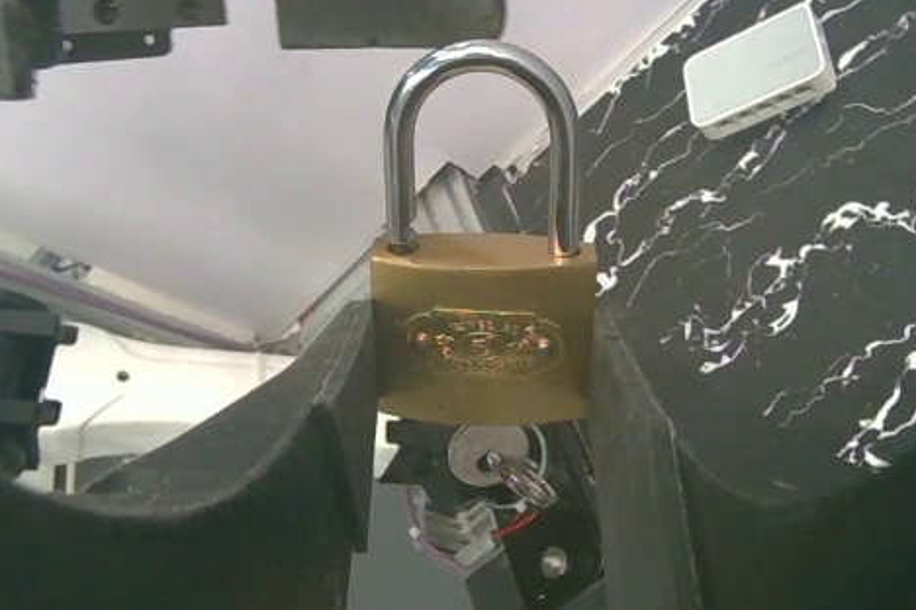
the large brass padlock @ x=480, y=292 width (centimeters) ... 3.1
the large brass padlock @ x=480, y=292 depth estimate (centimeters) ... 13.4
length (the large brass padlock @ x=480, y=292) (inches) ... 2.4
